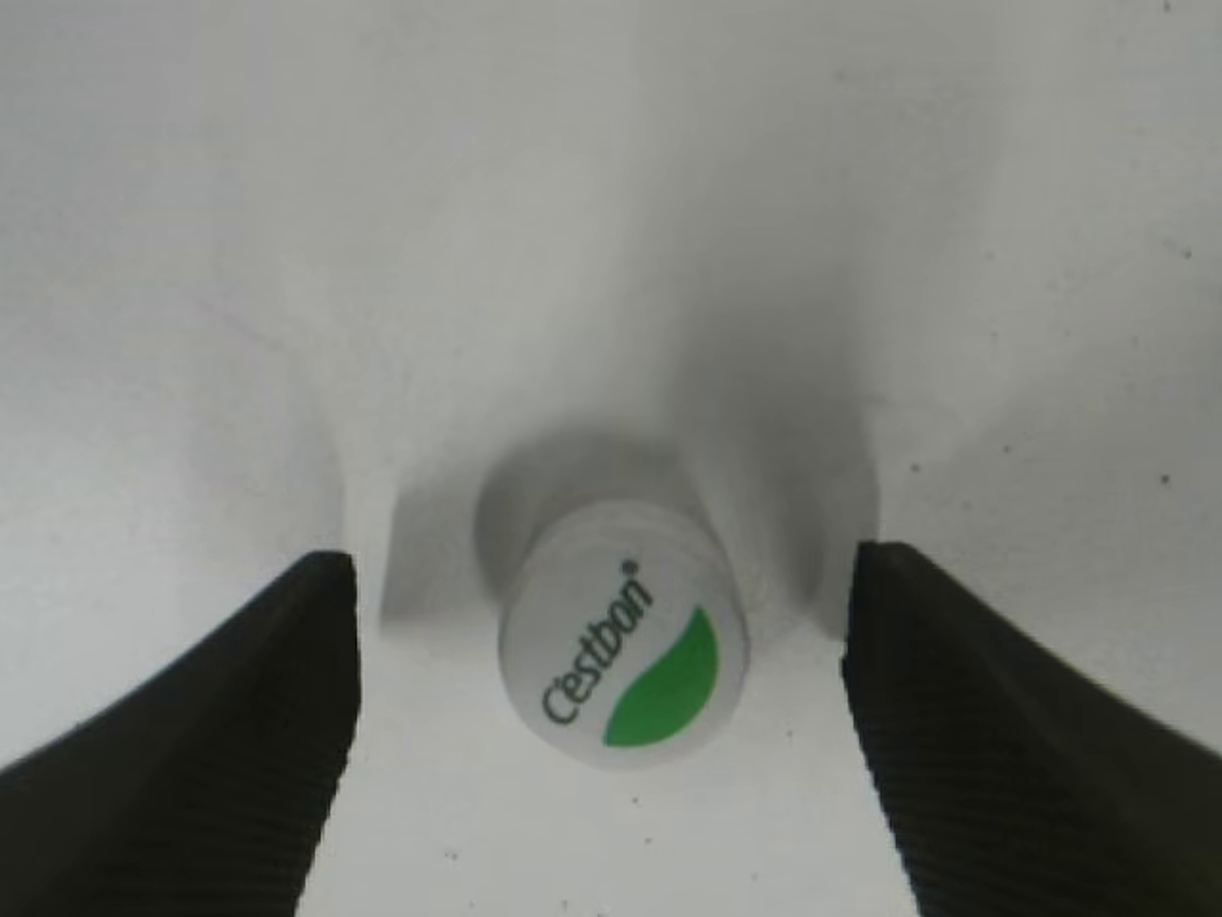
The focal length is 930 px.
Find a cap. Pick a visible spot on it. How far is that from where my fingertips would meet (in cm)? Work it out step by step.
Where the fingertips would meet: pixel (606, 620), depth ~ 12.1 cm
Cap: pixel (623, 648), depth ~ 10.7 cm
Ahead = object depth - fingertip depth = 10.7 - 12.1 = -1.4 cm
Right of the fingertips ~ 0.2 cm
Down from the fingertips ~ 0.0 cm
Straight-line distance = sqrt(ahead**2 + right**2 + down**2) = sqrt((-1.4)**2 + 0.2**2 + 0.0**2) = 1.4 cm
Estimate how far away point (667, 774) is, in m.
0.130
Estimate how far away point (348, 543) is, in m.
0.124
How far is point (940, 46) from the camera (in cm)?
10.4
